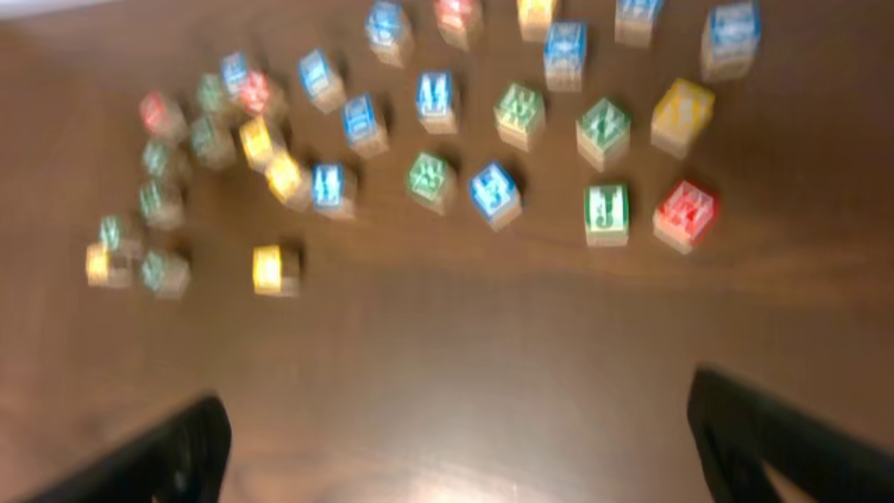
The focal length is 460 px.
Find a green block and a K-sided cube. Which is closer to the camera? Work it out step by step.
Green block: at (520, 106), depth ≈ 36.6 cm
K-sided cube: at (680, 118), depth ≈ 32.4 cm
Comparison: 32.4 < 36.6
Answer: K-sided cube
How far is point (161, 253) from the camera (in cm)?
50.3
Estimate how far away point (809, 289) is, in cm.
30.4
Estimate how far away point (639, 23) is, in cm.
36.5
